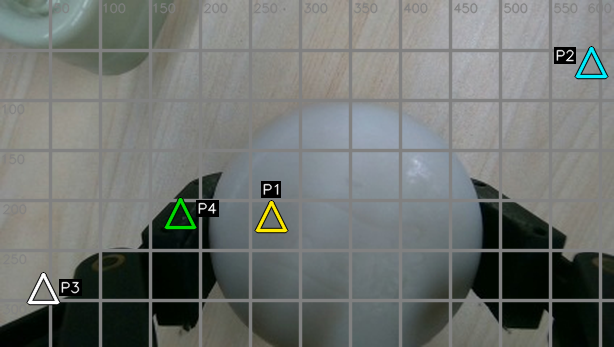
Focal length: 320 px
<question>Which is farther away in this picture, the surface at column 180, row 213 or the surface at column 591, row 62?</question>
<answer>The surface at column 591, row 62</answer>
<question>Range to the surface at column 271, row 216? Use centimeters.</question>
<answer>Approx. 6.9 centimeters</answer>
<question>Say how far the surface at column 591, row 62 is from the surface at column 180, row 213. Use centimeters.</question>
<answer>Approx. 14.8 centimeters</answer>
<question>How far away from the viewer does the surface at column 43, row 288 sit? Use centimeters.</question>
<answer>Approx. 13.3 centimeters</answer>
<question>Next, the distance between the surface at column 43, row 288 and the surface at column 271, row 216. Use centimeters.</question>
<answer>Approx. 13.0 centimeters</answer>
